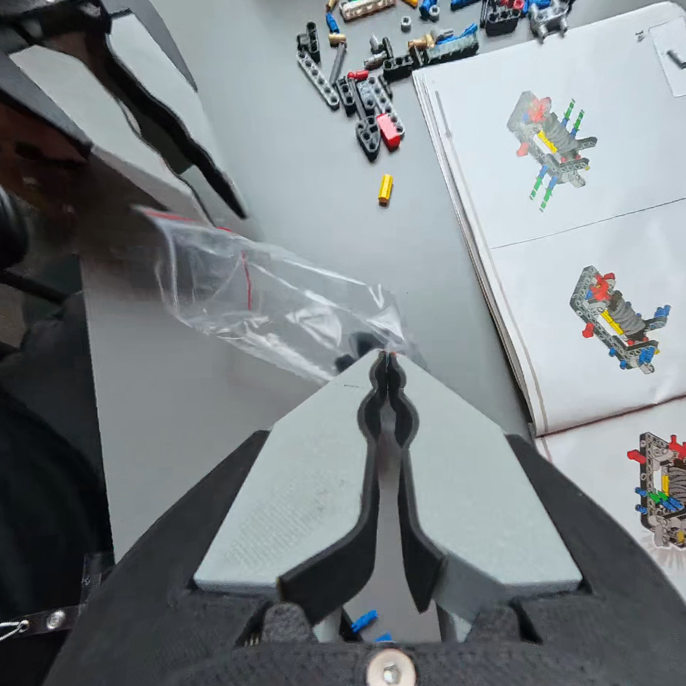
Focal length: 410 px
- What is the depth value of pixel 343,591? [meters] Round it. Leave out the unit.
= 0.07
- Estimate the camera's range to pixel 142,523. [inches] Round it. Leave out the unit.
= 10
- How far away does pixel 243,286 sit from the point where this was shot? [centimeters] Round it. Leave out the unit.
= 19
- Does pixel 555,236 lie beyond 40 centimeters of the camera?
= no
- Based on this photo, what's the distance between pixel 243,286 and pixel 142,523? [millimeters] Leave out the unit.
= 178
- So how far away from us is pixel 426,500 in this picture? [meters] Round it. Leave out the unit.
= 0.07
